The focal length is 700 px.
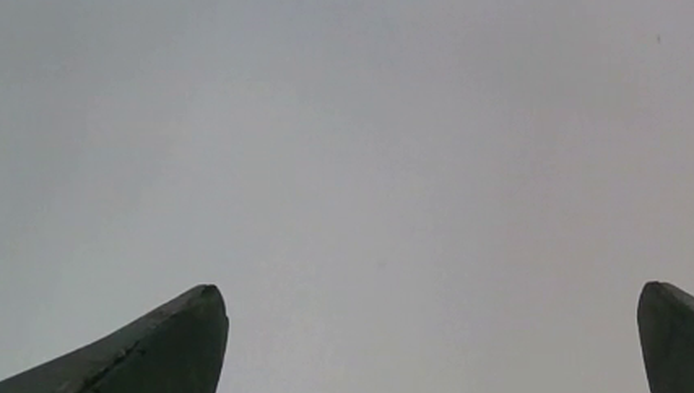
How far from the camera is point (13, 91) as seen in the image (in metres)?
0.27

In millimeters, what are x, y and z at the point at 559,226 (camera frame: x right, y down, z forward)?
(87, 12, 277)

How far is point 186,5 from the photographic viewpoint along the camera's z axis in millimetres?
271

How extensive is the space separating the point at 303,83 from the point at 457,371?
0.416ft

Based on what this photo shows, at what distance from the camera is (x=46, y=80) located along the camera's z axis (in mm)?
266

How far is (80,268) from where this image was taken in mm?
263

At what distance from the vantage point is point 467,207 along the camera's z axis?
0.27 m

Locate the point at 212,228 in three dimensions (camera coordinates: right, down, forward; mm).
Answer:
(-49, 12, 267)

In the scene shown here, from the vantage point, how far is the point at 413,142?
27.4cm

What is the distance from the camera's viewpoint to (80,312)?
262 mm

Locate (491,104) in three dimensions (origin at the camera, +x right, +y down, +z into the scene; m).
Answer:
(0.059, -0.037, 0.277)

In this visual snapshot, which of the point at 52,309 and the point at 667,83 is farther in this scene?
the point at 667,83

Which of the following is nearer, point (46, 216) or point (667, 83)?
point (46, 216)

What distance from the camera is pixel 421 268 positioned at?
0.892 feet

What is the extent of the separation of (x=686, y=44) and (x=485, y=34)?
3.55 inches

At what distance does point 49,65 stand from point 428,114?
0.453ft

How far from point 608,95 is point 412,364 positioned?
5.40 inches

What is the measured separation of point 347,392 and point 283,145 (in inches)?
3.82

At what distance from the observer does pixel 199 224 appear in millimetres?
267

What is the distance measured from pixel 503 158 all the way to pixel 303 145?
0.08m
